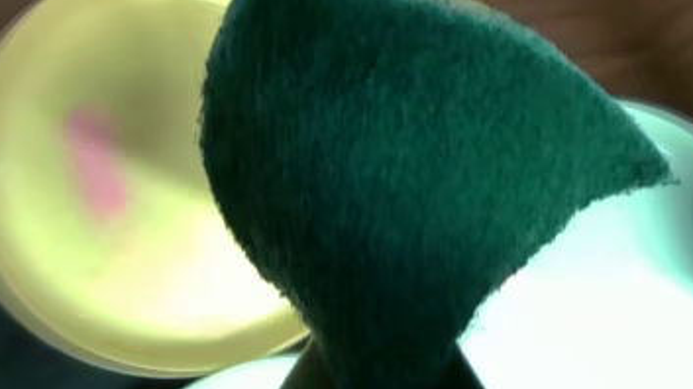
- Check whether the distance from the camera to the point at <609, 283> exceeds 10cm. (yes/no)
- Yes
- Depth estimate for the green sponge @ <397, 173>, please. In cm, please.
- 7.0cm
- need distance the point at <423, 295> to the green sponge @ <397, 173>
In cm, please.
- 1.4cm
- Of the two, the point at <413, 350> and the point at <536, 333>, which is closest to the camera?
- The point at <413, 350>
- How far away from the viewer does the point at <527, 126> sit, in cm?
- 6.9cm
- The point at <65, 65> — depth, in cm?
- 27.8cm
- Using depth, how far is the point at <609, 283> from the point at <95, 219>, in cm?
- 26.0cm
